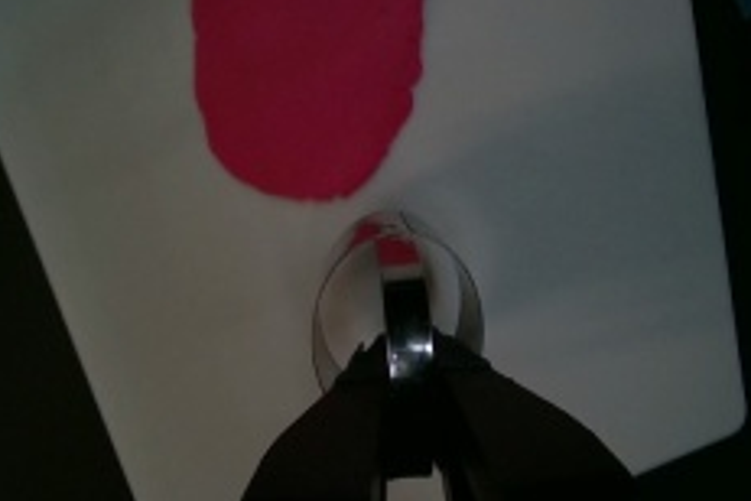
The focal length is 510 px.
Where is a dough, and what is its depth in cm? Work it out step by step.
Position in the image: (303, 30)
Edge pixels: (196, 42), (421, 42)
Apparent size = 421 − 196 = 225 px
True size ≈ 8.1 cm
Depth = focal length × true size / apparent size = 510 × 8.1 / 225 = 18.4 cm
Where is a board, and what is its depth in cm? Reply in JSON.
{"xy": [583, 177], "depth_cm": 20.1}
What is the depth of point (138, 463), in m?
0.210
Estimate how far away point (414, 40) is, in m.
0.187
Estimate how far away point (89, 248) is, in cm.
19.2
